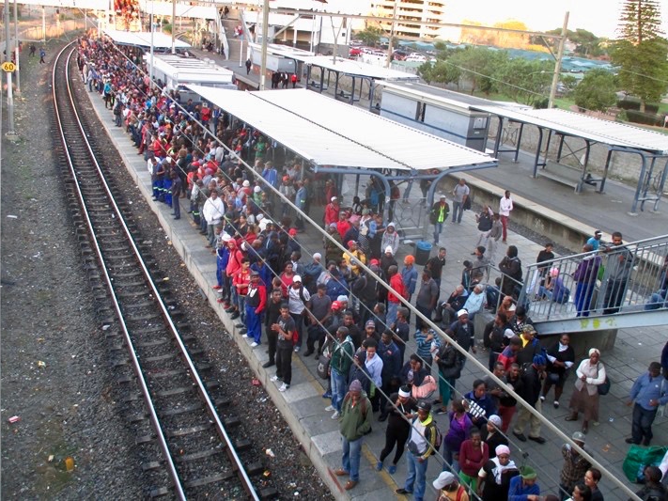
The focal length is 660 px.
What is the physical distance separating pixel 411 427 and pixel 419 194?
1285cm

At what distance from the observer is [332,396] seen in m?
9.05

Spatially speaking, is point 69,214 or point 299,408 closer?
point 299,408

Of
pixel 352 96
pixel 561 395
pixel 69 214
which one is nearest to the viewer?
pixel 561 395

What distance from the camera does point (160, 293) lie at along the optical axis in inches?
512

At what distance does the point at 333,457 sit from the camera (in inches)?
323

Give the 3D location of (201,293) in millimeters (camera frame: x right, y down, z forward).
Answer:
(-2647, 864, 13263)

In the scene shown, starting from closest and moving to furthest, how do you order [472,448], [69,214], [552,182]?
[472,448] < [69,214] < [552,182]

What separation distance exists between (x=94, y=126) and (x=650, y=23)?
3234 centimetres

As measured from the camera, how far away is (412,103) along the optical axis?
25298mm

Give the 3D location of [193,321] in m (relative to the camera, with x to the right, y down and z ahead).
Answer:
(-2.59, 1.31, 12.21)

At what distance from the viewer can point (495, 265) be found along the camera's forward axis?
14.9 metres

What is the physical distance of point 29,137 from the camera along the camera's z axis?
81.6 ft

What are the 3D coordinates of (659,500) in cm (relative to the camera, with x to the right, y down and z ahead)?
(315, 242, 641)

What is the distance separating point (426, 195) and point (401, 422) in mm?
9439

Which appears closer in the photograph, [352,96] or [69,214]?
[69,214]

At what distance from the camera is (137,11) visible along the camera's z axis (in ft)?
219

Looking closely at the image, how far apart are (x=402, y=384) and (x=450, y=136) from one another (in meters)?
16.2

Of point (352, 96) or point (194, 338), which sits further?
point (352, 96)

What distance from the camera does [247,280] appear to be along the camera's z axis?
424 inches

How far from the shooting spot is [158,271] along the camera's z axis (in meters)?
14.1

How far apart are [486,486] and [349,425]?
5.56 ft

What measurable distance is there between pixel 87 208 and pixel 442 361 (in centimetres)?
1196
